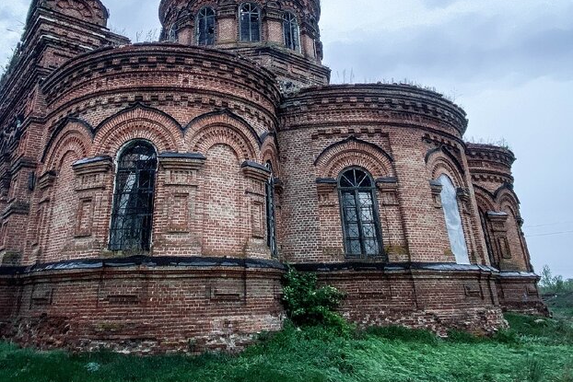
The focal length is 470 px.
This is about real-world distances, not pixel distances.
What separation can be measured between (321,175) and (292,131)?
1580 mm

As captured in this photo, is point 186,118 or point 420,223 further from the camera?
point 420,223

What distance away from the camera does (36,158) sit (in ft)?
40.0

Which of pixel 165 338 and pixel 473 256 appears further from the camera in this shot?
pixel 473 256

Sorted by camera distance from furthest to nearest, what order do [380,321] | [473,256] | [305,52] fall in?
[305,52], [473,256], [380,321]

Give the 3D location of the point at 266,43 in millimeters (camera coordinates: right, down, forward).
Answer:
(-815, -5798, 17699)

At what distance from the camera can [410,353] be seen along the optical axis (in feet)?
34.0

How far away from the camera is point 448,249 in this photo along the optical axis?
1335cm

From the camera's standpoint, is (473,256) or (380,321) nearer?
(380,321)

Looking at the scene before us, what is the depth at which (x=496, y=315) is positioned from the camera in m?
13.5

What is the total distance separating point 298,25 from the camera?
63.2ft

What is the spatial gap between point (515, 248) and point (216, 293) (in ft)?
53.3

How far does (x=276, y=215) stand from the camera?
13.0 m

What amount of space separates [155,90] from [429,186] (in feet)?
26.5

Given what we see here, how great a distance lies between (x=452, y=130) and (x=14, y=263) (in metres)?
13.2

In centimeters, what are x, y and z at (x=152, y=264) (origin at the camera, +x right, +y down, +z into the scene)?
(-275, 146, 943)

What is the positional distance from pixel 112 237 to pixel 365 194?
6896 millimetres

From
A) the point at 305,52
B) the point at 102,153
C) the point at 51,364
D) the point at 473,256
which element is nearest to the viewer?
the point at 51,364

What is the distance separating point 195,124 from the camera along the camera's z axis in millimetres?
10684

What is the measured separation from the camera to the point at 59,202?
10681 millimetres

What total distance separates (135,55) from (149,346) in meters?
6.44

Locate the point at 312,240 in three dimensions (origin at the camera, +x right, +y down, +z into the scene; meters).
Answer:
(0.64, 1.27, 12.82)

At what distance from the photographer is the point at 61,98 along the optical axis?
450 inches
